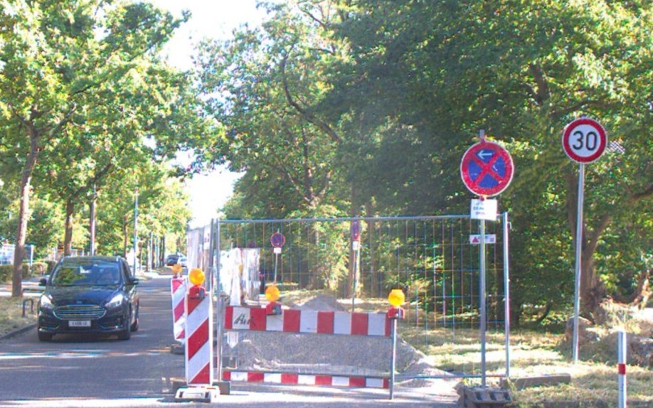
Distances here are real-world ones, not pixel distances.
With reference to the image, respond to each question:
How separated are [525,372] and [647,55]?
28.8 feet

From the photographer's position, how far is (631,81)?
21.2 meters

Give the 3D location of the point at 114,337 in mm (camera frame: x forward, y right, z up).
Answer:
(23305, -4361, -2630)

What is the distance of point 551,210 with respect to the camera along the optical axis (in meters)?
26.0

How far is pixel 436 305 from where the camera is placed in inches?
1119

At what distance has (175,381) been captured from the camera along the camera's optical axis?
14771 millimetres

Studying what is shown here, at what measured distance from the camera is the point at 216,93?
172 ft

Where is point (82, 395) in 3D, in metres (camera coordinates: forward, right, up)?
(13.24, -2.86, -2.15)

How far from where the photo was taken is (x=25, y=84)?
24.0m

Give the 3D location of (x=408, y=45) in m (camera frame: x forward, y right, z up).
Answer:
(21.57, 1.49, 2.78)

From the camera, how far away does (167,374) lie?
15.8 meters

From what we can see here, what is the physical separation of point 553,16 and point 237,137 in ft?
101

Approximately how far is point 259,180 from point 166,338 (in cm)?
4366

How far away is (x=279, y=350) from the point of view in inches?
725

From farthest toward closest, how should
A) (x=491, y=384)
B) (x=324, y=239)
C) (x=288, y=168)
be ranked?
(x=288, y=168)
(x=324, y=239)
(x=491, y=384)

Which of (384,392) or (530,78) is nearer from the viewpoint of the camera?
(384,392)

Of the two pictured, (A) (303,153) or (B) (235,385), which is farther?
(A) (303,153)

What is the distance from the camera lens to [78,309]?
22.7 meters

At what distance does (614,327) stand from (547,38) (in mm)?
5060

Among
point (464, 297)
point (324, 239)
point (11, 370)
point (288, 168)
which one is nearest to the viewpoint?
point (11, 370)

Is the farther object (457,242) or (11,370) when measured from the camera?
(457,242)

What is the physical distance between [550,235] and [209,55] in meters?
29.6

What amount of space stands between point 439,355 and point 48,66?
31.0ft
